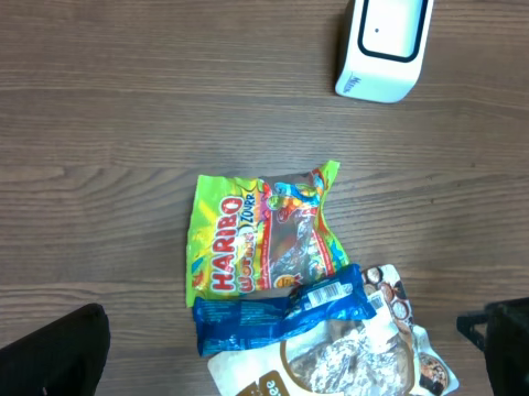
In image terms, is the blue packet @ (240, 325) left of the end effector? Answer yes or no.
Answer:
Yes
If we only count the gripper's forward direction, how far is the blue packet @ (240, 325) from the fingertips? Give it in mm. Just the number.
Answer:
197
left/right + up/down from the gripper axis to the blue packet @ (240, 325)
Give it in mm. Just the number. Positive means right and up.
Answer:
-51, -201
